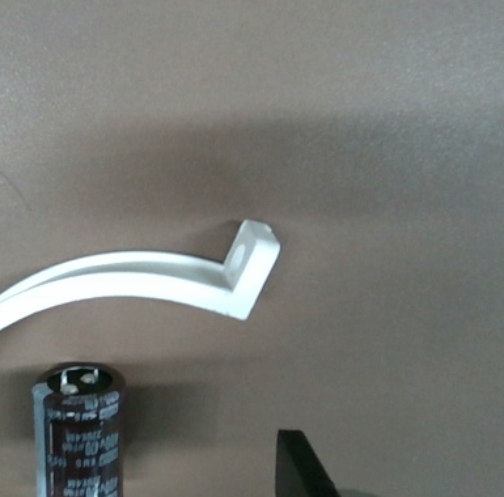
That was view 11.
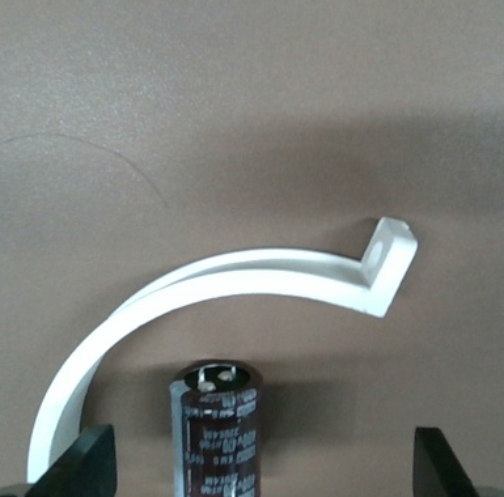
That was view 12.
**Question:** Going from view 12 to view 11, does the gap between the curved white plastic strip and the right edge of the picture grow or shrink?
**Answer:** grow

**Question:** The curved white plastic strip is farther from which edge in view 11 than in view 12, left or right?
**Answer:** right

